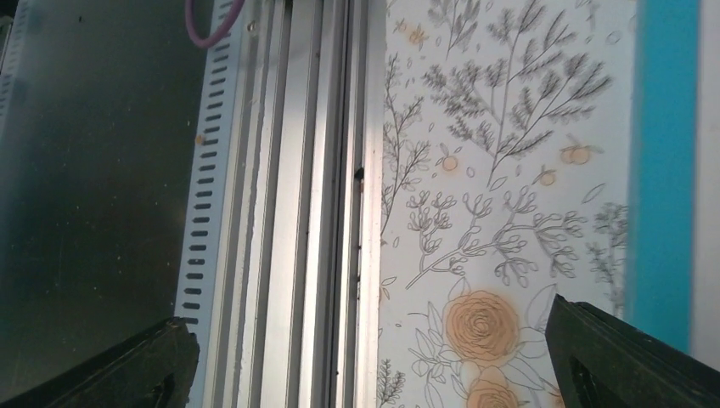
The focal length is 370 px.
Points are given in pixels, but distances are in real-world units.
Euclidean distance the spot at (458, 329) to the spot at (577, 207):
9.1 cm.
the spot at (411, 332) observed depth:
21.4 cm.
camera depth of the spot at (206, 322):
27.0 cm.
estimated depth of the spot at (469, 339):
20.0 cm.
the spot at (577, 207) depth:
19.1 cm.
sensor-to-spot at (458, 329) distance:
20.4 cm.
